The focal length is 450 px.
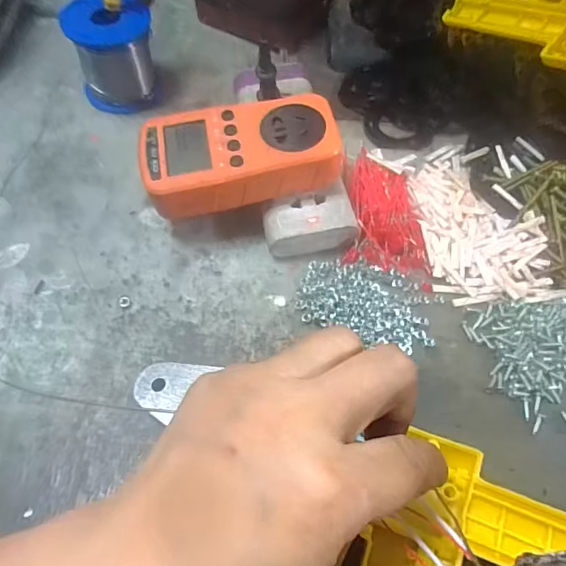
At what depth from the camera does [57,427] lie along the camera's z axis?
0.843 ft

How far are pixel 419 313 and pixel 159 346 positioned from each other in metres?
0.17

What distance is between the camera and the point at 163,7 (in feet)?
1.50

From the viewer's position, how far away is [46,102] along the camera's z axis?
382 mm

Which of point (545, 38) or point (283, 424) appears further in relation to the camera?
point (545, 38)

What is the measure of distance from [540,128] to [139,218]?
0.31m

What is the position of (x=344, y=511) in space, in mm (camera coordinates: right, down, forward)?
(16, 59, 117)

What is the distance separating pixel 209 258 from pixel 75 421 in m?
0.13

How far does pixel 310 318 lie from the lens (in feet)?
0.97

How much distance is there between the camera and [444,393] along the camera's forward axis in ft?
0.92

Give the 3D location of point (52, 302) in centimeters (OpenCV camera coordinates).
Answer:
(-15.1, 1.3, 29.5)

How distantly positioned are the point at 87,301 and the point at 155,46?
270 millimetres

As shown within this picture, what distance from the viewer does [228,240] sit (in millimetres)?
326

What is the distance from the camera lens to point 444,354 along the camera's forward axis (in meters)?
0.29

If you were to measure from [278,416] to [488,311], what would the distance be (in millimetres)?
224

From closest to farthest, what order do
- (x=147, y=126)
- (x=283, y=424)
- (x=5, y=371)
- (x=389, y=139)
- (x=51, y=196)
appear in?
(x=283, y=424), (x=5, y=371), (x=147, y=126), (x=51, y=196), (x=389, y=139)

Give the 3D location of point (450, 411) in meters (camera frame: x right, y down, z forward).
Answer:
(0.101, 0.078, 0.273)

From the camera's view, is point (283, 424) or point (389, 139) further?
point (389, 139)

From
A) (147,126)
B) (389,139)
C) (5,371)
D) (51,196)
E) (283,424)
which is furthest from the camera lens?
(389,139)

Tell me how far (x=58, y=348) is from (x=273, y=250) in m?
0.15

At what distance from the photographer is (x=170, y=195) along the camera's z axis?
0.926 feet

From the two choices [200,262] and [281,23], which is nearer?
[200,262]

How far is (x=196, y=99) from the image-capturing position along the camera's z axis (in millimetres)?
398
